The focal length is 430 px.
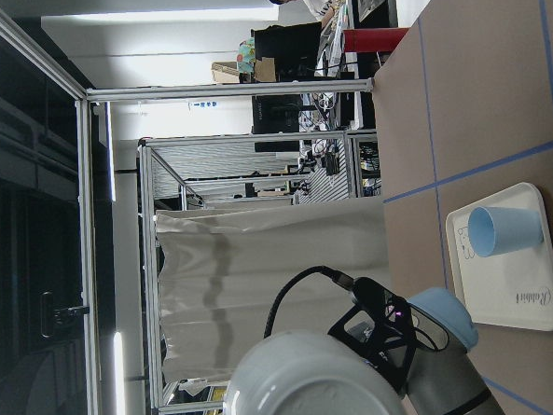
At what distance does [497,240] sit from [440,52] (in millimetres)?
490

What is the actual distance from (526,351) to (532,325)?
0.055 meters

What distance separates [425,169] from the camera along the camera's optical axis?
40.59 inches

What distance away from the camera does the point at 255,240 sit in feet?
6.186

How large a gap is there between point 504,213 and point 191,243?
1.452m

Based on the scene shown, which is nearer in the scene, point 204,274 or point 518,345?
point 518,345

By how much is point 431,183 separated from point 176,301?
4.129ft

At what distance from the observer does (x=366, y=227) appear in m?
1.884

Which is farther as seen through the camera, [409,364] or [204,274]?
[204,274]

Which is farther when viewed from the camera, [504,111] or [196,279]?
[196,279]

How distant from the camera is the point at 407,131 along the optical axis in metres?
1.134

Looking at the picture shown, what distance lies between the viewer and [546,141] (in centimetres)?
60.5

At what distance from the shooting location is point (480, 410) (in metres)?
0.430

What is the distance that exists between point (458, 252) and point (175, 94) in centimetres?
94.7

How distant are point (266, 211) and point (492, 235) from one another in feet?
4.272

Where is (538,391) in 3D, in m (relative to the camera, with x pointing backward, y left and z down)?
(-0.655, -0.406, 0.285)

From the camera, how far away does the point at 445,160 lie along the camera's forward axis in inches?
36.53

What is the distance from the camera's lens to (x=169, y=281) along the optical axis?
1.876 m

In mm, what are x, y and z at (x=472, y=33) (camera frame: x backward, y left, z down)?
(-785, -359, -320)

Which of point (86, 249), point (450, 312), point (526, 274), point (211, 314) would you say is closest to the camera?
point (450, 312)

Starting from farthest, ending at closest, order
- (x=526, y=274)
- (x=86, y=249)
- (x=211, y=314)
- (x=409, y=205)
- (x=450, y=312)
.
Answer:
(x=211, y=314), (x=86, y=249), (x=409, y=205), (x=526, y=274), (x=450, y=312)

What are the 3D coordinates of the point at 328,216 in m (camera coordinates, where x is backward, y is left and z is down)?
(-1.887, -0.229, 0.041)

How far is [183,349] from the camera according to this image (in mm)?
1859
